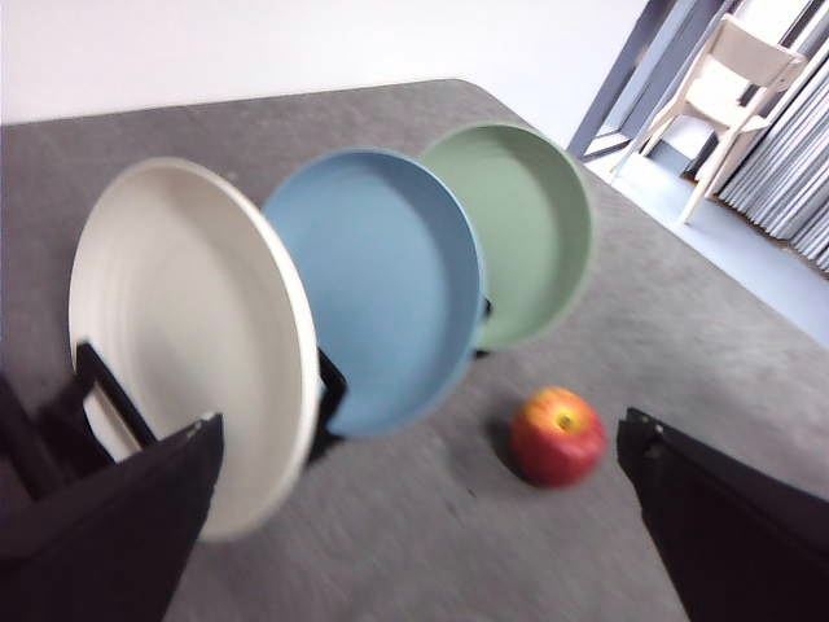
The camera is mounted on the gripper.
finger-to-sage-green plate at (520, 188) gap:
43.7 centimetres.
